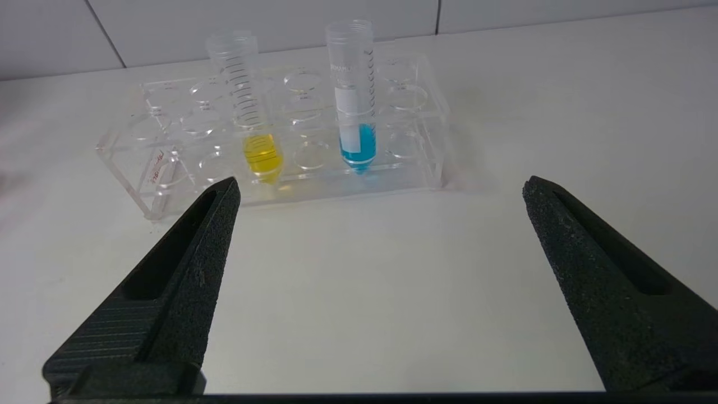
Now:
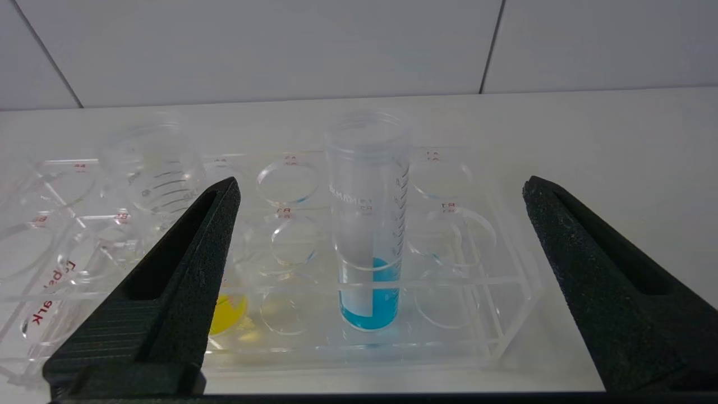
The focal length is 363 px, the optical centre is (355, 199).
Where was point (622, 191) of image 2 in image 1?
[534, 87]
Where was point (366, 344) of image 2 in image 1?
[359, 178]
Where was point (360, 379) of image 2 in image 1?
[358, 199]
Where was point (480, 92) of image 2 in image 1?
[436, 33]
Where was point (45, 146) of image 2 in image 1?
[108, 95]
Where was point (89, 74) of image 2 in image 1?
[133, 38]
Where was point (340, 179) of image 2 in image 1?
[336, 57]
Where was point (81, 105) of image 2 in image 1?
[124, 66]
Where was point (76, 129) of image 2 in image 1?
[127, 82]
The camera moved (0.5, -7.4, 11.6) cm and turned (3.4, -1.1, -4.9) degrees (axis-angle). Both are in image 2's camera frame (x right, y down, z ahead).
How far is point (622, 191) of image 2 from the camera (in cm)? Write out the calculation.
Match in image 1: (534, 87)
Lens distortion: small
Without the rotation = (534, 87) rotated by (-3.4, 1.1, 4.9) degrees = (548, 125)
Parallax in x = 548 - 622 = -74 px
Pixels from centre = 548 - 355 = 193 px
Depth = (focal length · move right - pixels from centre · move ahead) / parallax = (363 · 0.5 - 193 · 11.6) / (-74) = (181.5 - 2238.8) / (-74) = -2057.3 / (-74) = 27.8 cm
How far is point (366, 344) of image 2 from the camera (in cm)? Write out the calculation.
Match in image 1: (359, 178)
Lens distortion: small
Without the rotation = (359, 178) rotated by (-3.4, 1.1, 4.9) degrees = (367, 200)
Parallax in y = 200 - 344 = -144 px
Pixels from centre = 200 - 199 = 1 px
Depth = (focal length · move down - pixels from centre · move ahead) / parallax = (363 · (-7.4) - 1 · 11.6) / (-144) = (-2686.2 - 11.6) / (-144) = -2697.8 / (-144) = 18.7 cm
